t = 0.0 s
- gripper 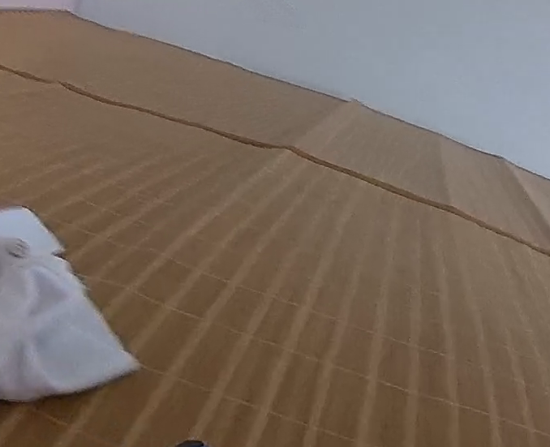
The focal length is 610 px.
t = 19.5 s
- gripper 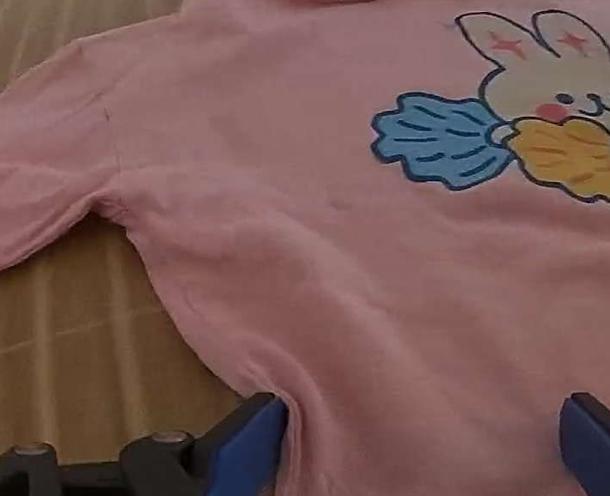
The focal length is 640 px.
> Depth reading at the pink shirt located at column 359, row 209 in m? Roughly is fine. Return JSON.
{"answer_m": 0.2}
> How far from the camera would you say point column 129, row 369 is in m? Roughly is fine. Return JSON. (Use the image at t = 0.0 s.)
{"answer_m": 0.3}
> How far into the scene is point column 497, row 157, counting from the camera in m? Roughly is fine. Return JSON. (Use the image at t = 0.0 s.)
{"answer_m": 1.6}
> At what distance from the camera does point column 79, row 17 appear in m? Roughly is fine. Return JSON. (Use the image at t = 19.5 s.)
{"answer_m": 0.4}
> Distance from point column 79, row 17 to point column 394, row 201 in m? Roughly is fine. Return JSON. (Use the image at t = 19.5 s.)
{"answer_m": 0.3}
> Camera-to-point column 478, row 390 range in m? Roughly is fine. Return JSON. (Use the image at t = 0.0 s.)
{"answer_m": 0.4}
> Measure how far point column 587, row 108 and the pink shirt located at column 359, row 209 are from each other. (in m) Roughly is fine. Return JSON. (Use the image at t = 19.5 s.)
{"answer_m": 0.1}
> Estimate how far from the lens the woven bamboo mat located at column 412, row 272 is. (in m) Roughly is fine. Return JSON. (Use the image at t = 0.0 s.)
{"answer_m": 0.6}
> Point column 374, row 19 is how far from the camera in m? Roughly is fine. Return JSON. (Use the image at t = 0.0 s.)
{"answer_m": 1.7}
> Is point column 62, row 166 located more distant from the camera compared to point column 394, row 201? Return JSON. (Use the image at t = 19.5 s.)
{"answer": true}
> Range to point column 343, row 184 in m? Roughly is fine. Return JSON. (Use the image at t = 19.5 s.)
{"answer_m": 0.2}
